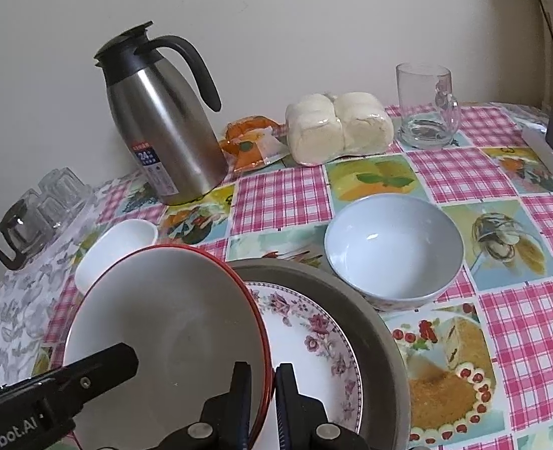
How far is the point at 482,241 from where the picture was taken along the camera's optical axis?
267mm

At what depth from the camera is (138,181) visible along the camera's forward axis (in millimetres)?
572

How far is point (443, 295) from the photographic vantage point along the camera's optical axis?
23.9cm

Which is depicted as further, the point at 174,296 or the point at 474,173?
the point at 474,173

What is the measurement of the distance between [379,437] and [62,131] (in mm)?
776

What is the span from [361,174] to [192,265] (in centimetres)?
29.9

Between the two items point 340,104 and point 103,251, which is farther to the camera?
point 340,104

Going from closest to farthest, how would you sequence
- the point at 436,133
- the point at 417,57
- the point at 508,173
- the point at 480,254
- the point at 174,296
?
the point at 174,296, the point at 480,254, the point at 508,173, the point at 436,133, the point at 417,57

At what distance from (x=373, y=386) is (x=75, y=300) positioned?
408 mm

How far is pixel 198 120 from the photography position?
41.8 cm

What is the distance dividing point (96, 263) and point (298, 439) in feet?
1.14

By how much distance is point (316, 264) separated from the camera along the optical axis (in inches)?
11.82

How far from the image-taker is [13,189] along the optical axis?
642 millimetres

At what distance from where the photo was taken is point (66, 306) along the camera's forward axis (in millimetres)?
363

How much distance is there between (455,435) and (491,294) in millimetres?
129

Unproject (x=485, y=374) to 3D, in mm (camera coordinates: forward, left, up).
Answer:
(176, -165, -103)

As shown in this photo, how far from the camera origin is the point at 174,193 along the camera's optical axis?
44.4cm

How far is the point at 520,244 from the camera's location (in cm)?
25.0

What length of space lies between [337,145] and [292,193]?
93 mm

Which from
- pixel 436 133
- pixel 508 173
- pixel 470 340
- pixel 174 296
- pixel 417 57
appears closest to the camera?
pixel 174 296

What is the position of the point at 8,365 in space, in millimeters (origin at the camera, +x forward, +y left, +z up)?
(308, 424, -194)

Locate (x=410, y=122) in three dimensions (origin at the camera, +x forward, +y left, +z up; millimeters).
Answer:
(402, -191, 155)
